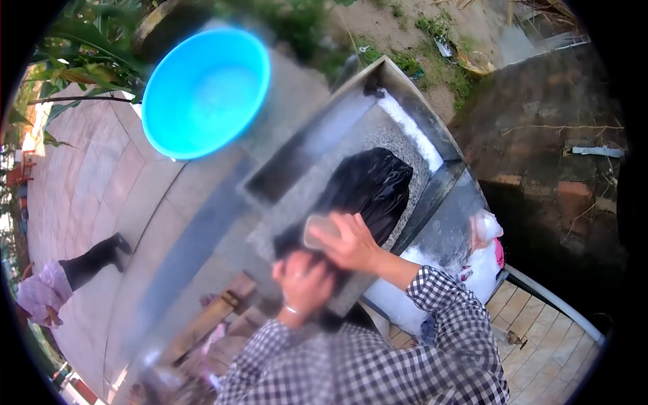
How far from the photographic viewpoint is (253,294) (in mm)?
1216

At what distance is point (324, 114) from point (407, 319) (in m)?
0.683

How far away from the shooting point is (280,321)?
370 millimetres

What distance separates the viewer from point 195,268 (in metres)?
1.181

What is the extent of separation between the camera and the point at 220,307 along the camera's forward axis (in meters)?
1.151

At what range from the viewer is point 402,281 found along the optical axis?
361mm

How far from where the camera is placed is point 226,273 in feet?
3.853

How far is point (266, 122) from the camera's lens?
0.564 metres

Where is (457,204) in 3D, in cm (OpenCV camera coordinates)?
(44.0, 0.8, 53.7)

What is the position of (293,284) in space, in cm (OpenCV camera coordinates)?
(-4.4, 16.4, 39.0)

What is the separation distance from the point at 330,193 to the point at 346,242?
119 mm

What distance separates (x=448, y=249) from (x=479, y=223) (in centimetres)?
16.0

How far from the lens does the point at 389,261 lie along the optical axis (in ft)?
1.228

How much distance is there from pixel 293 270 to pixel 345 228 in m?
0.131

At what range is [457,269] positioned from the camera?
559 mm

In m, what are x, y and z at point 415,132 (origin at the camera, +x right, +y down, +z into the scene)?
(0.319, -0.222, 0.584)

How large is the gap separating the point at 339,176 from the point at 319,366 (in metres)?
0.385
